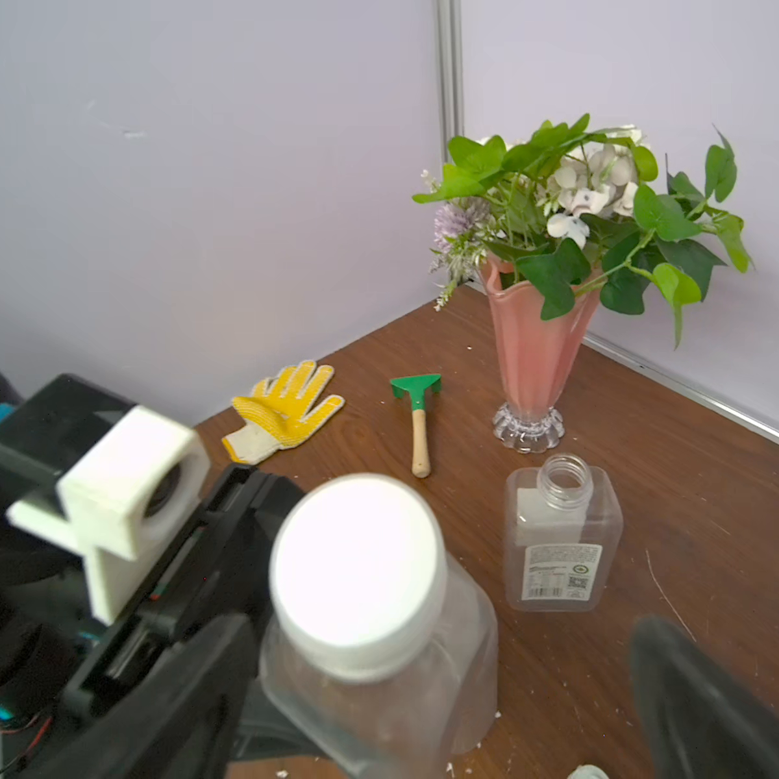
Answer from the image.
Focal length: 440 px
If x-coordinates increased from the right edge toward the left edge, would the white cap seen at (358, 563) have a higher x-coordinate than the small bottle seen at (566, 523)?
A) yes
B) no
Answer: A
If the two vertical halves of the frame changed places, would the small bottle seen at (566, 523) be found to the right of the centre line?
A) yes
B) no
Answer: B
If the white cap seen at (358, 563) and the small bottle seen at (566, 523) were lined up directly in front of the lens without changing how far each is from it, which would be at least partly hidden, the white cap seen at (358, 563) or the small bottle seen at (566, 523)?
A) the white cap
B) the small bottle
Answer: B
